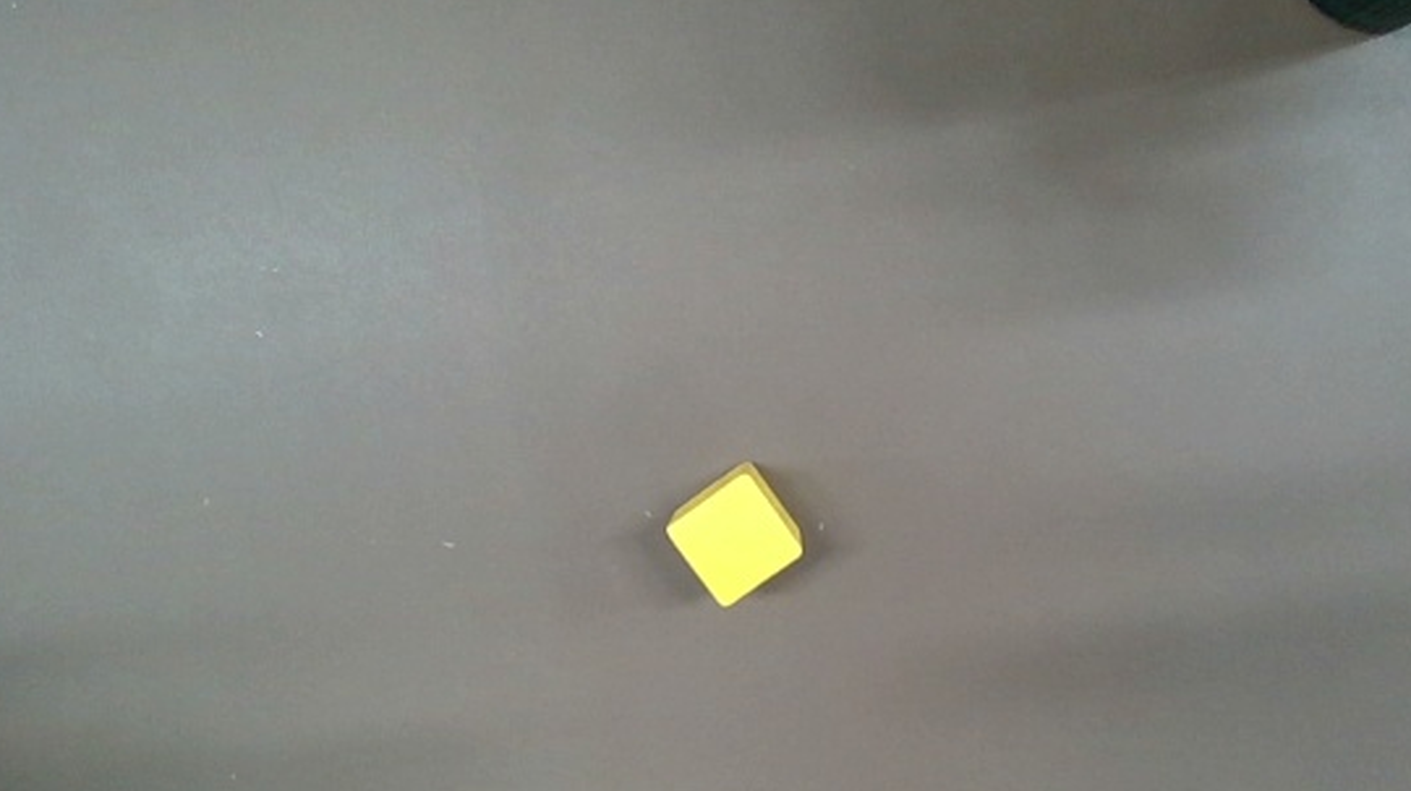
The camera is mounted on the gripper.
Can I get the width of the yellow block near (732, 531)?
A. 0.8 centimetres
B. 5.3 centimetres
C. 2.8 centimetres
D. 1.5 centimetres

B

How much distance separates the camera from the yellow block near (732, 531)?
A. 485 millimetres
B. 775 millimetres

A

